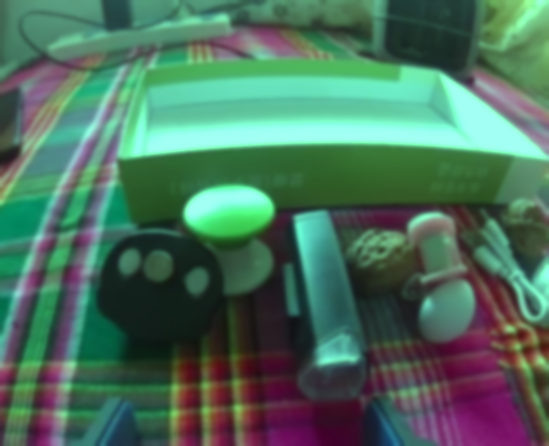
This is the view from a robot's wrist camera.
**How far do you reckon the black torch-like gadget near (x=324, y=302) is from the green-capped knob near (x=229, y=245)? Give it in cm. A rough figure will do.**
4 cm.

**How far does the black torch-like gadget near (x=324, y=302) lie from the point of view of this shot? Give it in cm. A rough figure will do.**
12 cm.

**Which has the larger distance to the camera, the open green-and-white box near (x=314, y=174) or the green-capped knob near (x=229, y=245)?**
The open green-and-white box.

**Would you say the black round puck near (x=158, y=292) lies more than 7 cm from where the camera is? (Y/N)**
Y.

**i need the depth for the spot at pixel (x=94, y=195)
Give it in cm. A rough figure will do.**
20 cm.

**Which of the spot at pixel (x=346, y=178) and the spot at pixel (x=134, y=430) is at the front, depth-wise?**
The spot at pixel (x=134, y=430).

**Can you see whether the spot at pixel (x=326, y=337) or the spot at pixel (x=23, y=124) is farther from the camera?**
The spot at pixel (x=23, y=124).

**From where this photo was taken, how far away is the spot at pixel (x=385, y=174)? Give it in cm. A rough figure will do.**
19 cm.

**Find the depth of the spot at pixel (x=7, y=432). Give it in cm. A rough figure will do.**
10 cm.

